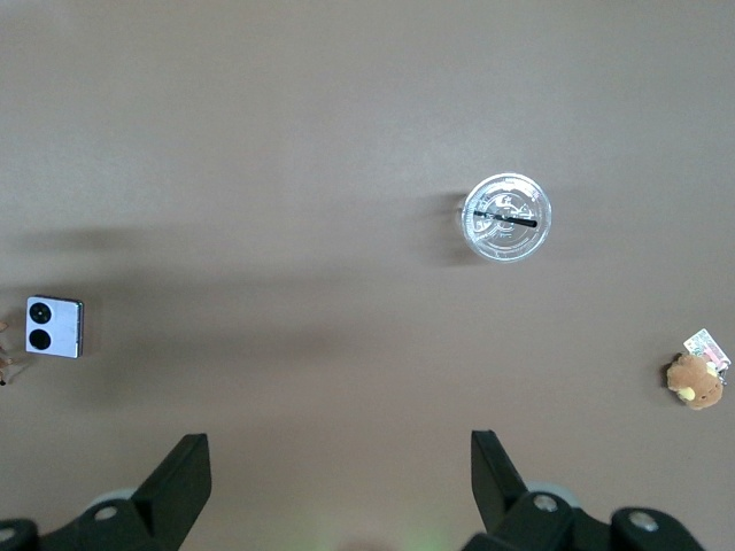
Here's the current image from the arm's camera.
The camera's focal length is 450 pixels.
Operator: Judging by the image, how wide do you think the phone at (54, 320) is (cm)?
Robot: 8.1 centimetres.
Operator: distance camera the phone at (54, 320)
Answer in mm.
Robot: 644 millimetres.
